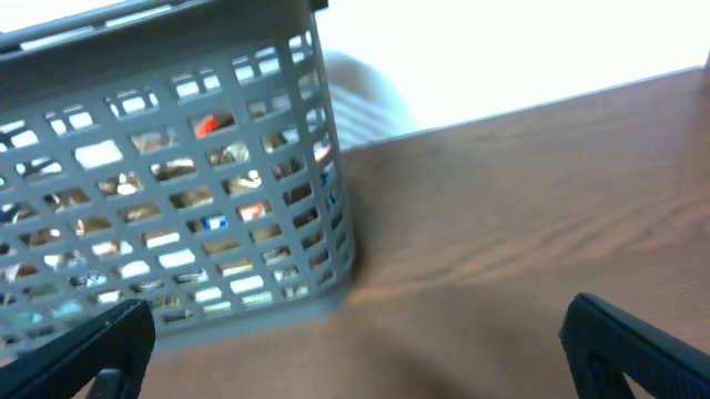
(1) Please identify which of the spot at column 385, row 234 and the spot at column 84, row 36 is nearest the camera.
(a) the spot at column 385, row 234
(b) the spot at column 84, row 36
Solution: (b)
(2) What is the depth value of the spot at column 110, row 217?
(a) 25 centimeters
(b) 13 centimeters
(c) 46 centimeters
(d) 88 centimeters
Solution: (a)
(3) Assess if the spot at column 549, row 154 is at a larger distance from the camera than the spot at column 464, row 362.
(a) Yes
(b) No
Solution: (a)
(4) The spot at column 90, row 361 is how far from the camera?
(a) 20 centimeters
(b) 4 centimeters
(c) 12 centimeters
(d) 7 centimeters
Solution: (d)
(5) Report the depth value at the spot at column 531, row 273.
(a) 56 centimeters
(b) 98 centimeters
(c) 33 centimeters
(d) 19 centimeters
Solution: (c)
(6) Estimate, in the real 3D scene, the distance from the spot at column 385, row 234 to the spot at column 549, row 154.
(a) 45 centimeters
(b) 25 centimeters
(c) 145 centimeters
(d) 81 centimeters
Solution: (b)
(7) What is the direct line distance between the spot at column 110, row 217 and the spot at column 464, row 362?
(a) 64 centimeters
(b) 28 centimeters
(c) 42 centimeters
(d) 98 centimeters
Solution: (b)
